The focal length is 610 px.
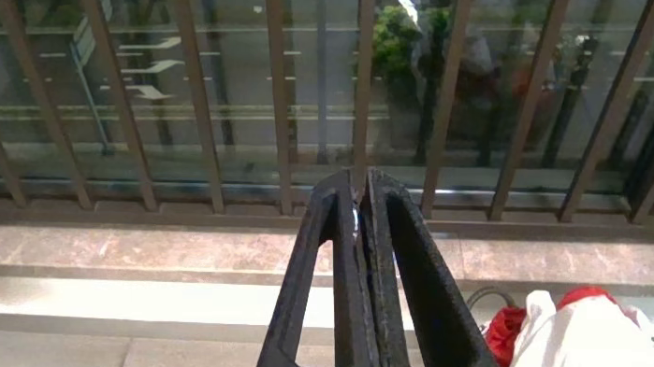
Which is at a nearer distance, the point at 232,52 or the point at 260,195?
the point at 232,52

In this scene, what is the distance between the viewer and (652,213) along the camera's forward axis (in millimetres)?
1137

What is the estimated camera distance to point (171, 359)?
1288mm

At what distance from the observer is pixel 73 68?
0.952 m

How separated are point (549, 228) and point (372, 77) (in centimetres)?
45.8

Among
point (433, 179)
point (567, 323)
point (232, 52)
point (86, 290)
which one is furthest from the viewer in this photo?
point (86, 290)

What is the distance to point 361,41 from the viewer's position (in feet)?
2.877

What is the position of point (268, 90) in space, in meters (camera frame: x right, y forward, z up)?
(-0.096, 0.961, 0.145)

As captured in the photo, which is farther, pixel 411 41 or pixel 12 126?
pixel 12 126

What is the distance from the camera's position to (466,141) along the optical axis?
1047 mm

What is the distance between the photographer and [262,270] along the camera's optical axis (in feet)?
3.672

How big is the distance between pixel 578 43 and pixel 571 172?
275 mm

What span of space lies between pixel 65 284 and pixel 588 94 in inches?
40.46

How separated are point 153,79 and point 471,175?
571 millimetres

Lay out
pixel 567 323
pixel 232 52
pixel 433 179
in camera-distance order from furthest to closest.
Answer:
pixel 433 179
pixel 232 52
pixel 567 323

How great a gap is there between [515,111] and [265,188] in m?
0.459

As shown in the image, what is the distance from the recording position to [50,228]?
3.862 ft

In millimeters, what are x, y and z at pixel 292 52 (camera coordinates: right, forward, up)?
(-55, 916, 194)

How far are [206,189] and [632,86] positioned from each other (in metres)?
0.733

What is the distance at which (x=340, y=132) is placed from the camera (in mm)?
1027

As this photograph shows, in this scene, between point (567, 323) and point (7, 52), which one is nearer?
point (567, 323)

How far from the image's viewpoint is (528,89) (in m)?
0.937

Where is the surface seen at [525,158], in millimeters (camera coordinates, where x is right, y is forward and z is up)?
(341, 1075, 42)
